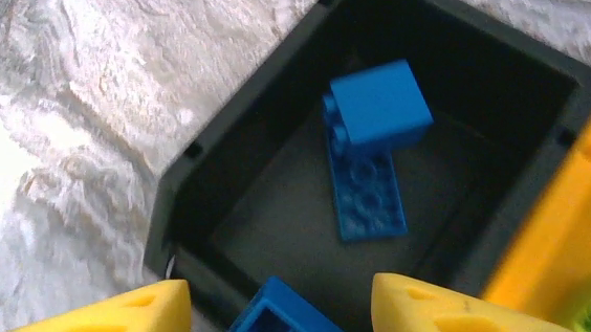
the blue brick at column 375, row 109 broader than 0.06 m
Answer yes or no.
no

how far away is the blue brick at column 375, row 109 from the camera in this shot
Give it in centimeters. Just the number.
18.7

